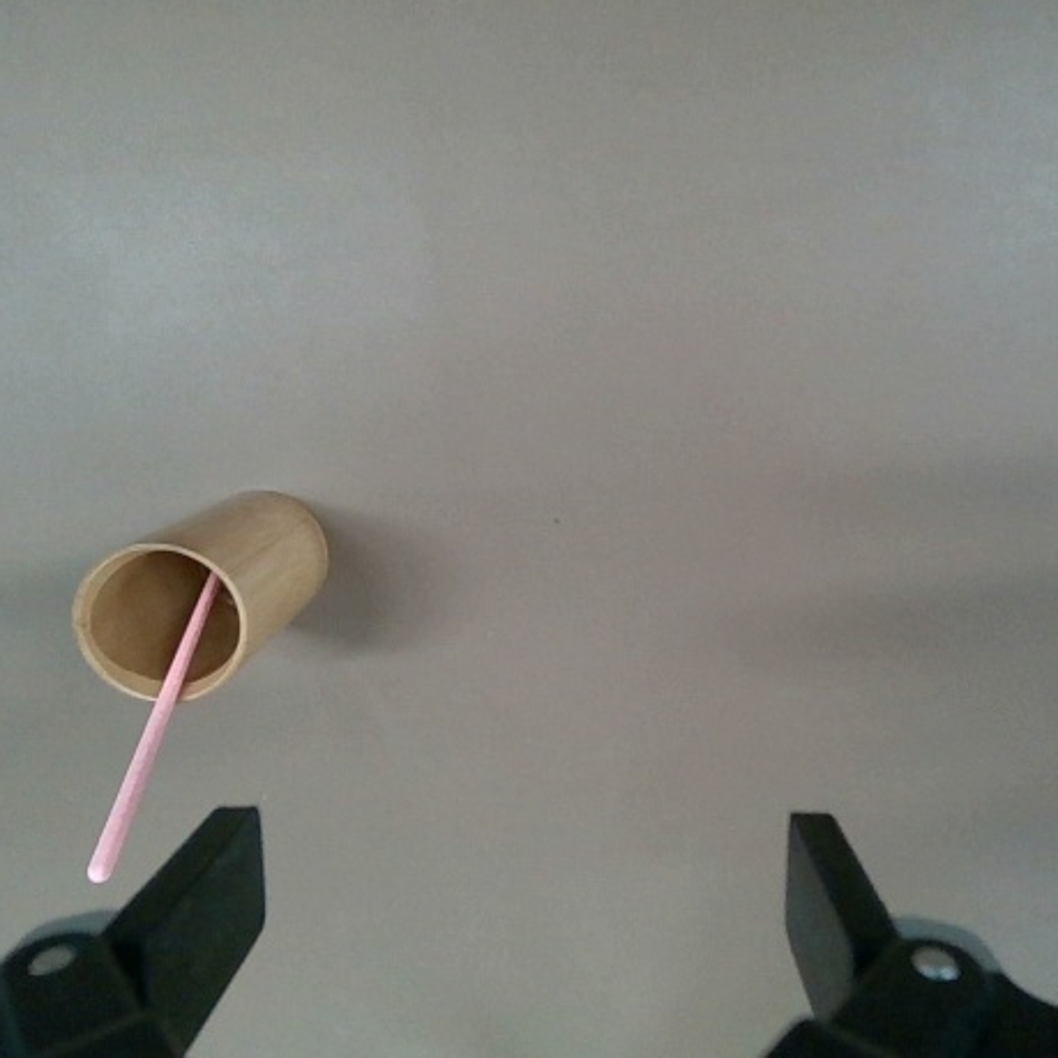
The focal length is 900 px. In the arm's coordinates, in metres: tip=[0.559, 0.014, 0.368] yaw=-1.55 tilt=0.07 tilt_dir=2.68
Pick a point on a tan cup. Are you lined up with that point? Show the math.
Tan cup: at (261, 540)
Going straight down, the gripper lands at: (588, 501)
Gap right in the picture: about -0.169 m
Gap up in the picture: about -0.007 m
Picture right, in the arm's axes = (cos(yaw), sin(yaw)) = (cos(-1.55), sin(-1.55)) = (0.021, -1.000)
Picture up, in the arm's axes = (-sin(yaw), cos(yaw)) = (1.000, 0.021)
Move = gap right * picture right + gap up * picture up = -0.169 * (0.021, -1.000) + (-0.007) * (1.000, 0.021) = (-0.011, 0.169) m
New position = tip + move = (0.559, 0.014) + (-0.011, 0.169) = (0.548, 0.183) m
Length of the move = sqrt((-0.011)^2 + 0.169^2) = 0.169 m
Lined up (within 0.02 m)? 0.169 >= 0.02, so no
